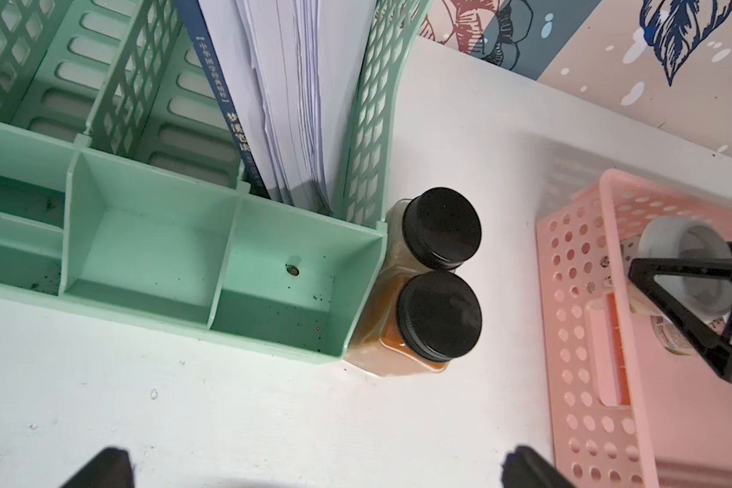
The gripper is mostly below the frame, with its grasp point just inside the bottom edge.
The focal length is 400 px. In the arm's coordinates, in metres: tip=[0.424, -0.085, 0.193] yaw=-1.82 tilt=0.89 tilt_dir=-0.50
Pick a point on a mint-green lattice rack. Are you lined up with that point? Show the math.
Mint-green lattice rack: pixel (149, 250)
Spot straight below the gripper: (236, 427)
Error right in the image ~ -0.062 m
Error up in the image ~ 0.096 m
Image right, in the arm's axes = (cos(yaw), sin(yaw)) = (cos(-1.82), sin(-1.82)) = (-0.247, -0.969)
Image up, in the arm's axes = (-sin(yaw), cos(yaw)) = (0.969, -0.247)
Move = error right * image right + error up * image up = -0.062 * (-0.247, -0.969) + 0.096 * (0.969, -0.247) = (0.108, 0.036) m
Target = tip + move = (0.424, -0.085) + (0.108, 0.036) = (0.532, -0.049) m
Length of the move = sqrt(0.108**2 + 0.036**2) = 0.114 m
Lined up (within 0.02 m)? 0.114 >= 0.02, so no
